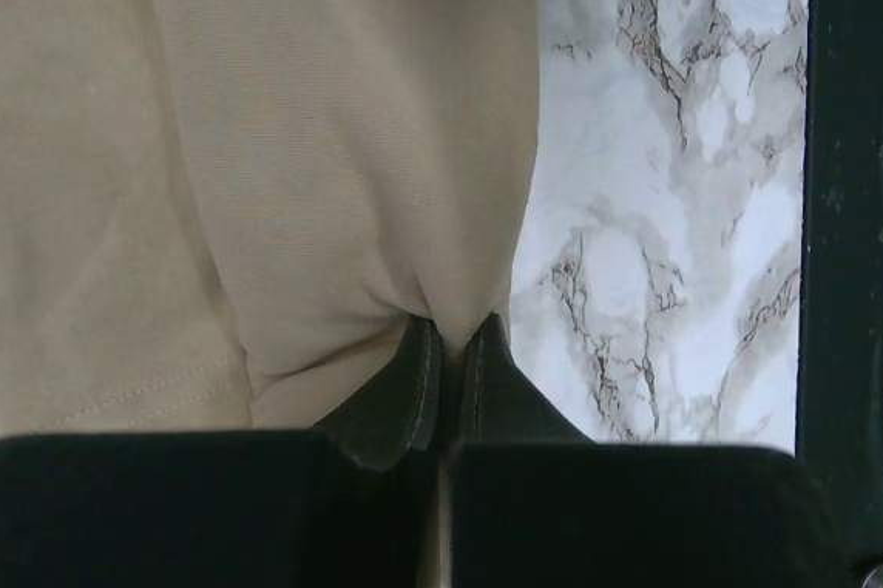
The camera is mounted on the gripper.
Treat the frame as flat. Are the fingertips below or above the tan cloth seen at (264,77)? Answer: below
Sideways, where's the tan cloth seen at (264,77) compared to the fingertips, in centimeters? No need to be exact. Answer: left by 4 cm
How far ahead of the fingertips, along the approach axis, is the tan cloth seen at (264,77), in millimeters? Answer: approximately 36 mm
